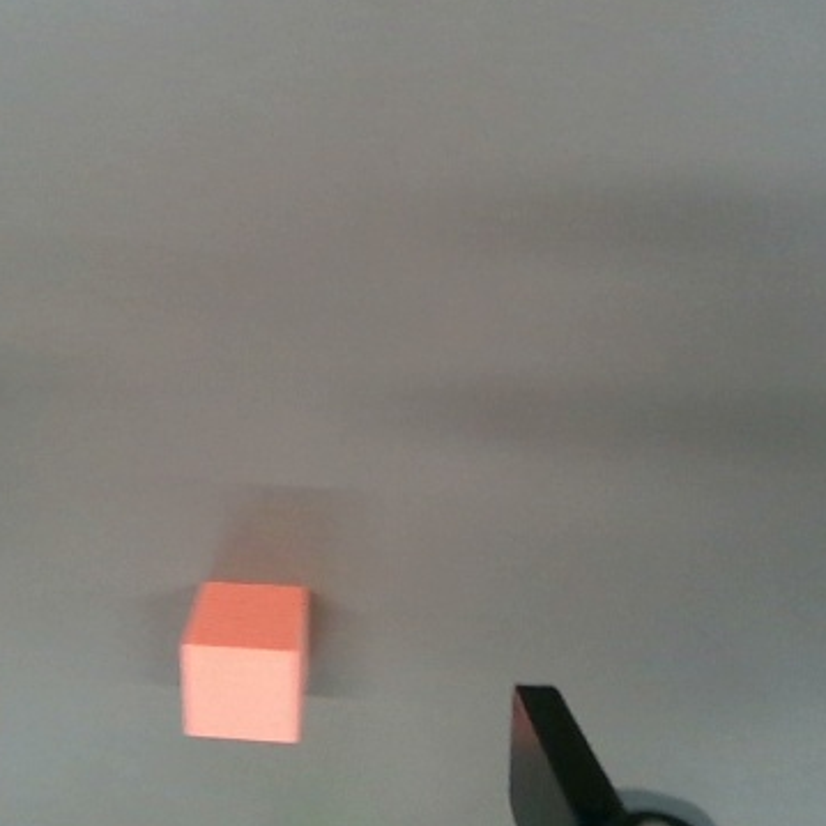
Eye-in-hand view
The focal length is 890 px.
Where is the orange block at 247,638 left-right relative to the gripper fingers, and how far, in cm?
2.4 centimetres left

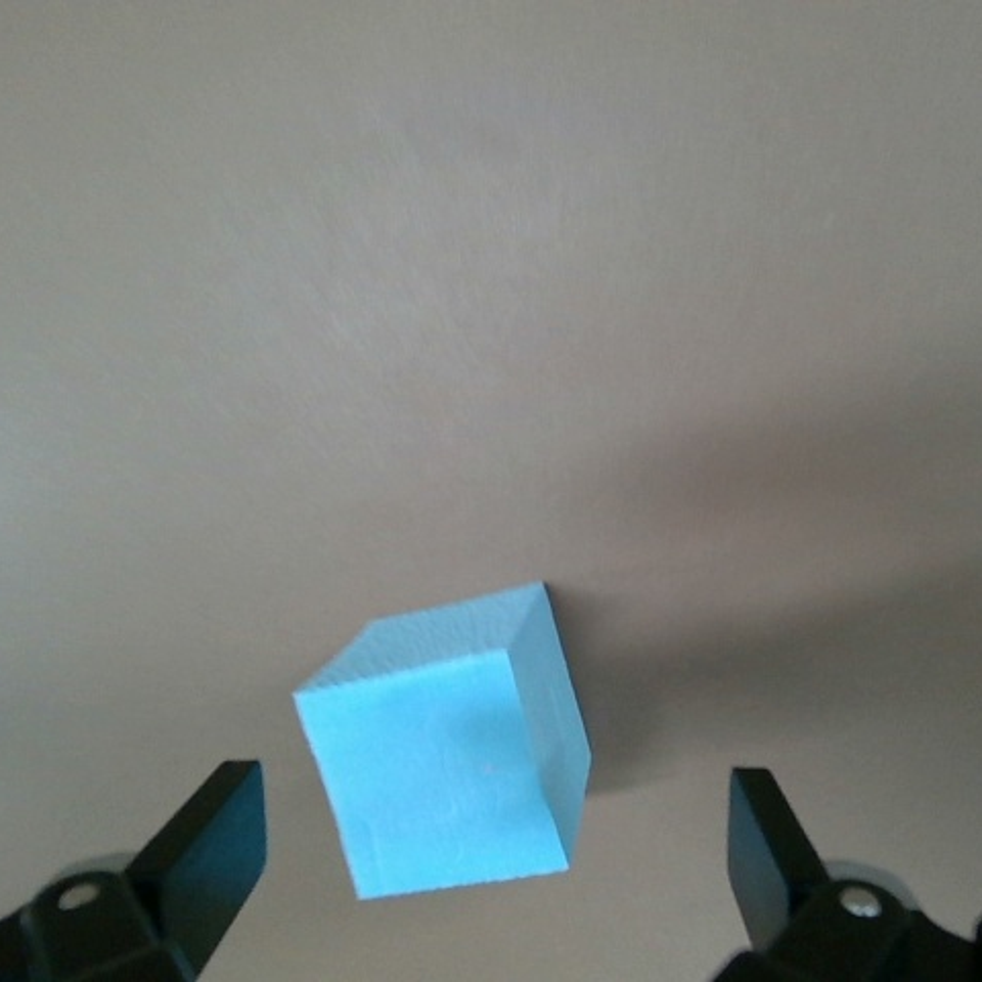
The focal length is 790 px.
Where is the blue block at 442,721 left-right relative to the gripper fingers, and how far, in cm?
1.6 centimetres left

